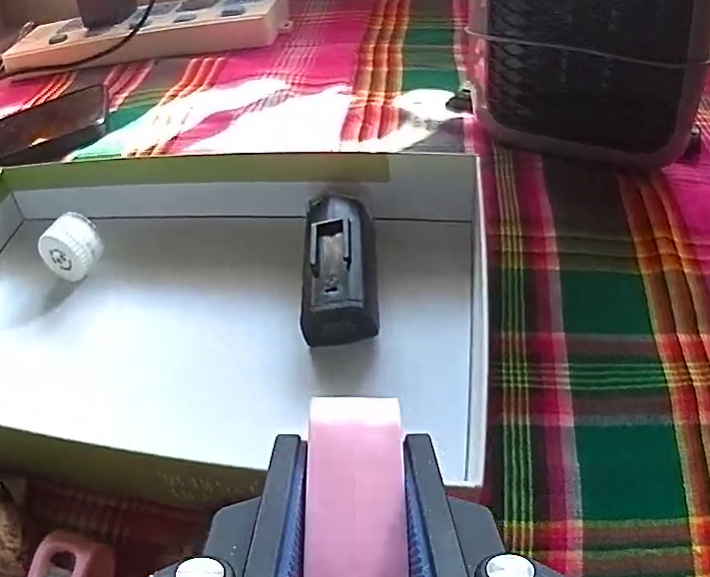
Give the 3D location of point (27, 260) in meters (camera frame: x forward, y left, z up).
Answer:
(0.277, 0.163, 0.015)

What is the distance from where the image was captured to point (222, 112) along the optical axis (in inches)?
14.14

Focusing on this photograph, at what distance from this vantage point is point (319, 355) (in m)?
0.221

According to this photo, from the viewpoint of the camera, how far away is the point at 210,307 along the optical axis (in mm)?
243

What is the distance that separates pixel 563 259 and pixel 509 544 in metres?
0.128

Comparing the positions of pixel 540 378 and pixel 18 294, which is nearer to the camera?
pixel 540 378

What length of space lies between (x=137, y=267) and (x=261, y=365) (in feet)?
0.282

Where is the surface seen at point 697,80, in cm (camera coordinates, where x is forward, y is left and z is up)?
(24.0, -15.7, 9.6)

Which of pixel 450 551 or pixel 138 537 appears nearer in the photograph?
pixel 450 551

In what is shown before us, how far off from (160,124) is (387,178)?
179mm

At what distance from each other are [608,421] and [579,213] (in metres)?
0.112

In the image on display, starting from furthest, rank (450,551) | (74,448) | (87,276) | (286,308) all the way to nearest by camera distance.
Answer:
1. (87,276)
2. (286,308)
3. (74,448)
4. (450,551)

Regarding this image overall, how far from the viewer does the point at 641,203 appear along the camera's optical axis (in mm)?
272

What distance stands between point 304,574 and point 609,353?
0.513ft

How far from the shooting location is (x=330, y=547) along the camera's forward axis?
100 millimetres

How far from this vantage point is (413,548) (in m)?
0.092

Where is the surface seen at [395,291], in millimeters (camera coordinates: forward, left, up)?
(240, -16, -1)

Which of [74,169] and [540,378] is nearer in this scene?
[540,378]

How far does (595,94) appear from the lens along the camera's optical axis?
26.2 cm

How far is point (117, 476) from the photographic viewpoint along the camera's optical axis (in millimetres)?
170

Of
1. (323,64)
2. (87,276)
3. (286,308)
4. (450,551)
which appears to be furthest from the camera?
(323,64)

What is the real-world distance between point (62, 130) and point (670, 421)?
0.369m

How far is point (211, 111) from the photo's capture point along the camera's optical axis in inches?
14.26
